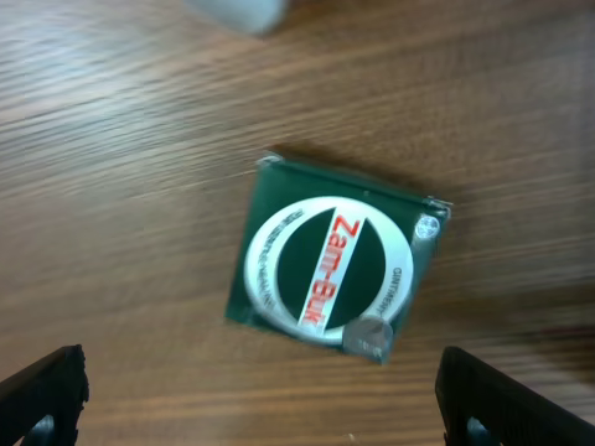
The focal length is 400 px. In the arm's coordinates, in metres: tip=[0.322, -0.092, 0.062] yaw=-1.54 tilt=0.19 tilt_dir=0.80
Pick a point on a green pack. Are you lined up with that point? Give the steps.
Green pack: pixel (341, 237)
Spot straight below the gripper: (279, 278)
Gap right in the picture ~ 0.020 m
Gap up in the picture ~ 0.016 m
Picture right, in the arm's axes = (cos(yaw), sin(yaw)) = (cos(-1.54), sin(-1.54)) = (0.031, -1.000)
Picture up, in the arm's axes = (-sin(yaw), cos(yaw)) = (1.000, 0.031)
Move = gap right * picture right + gap up * picture up = 0.020 * (0.031, -1.000) + 0.016 * (1.000, 0.031) = (0.017, -0.020) m
Goal = tip + move = (0.322, -0.092) + (0.017, -0.020) = (0.339, -0.112) m
Length of the move = sqrt(0.017**2 + (-0.020)**2) = 0.026 m
Lined up (within 0.02 m)? 0.026 >= 0.02, so no
